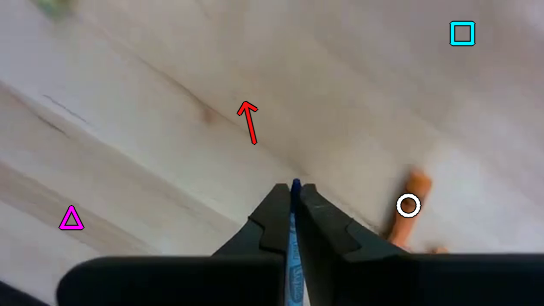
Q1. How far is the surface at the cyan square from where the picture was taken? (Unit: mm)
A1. 94 mm

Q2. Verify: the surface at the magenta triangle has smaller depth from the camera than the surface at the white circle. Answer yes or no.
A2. no

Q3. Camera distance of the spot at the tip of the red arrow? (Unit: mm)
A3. 113 mm

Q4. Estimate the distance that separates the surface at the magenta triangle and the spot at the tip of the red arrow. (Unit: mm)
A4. 119 mm

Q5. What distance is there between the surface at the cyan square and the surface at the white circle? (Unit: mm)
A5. 69 mm

